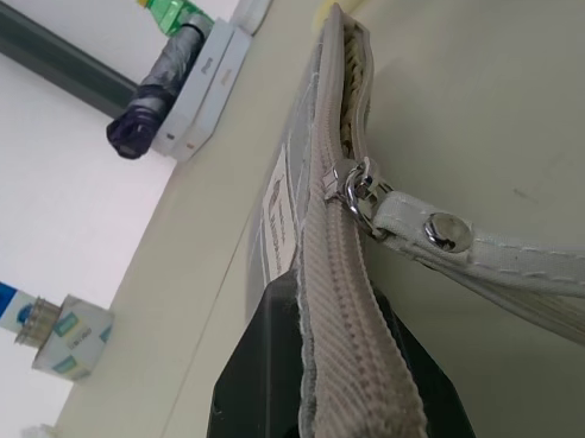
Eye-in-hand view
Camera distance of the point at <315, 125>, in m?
That's 0.108 m.
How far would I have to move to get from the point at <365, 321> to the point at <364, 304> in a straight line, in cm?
0.3 cm
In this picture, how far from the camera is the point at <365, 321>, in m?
About 0.061 m.
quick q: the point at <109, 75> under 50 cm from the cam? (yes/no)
no
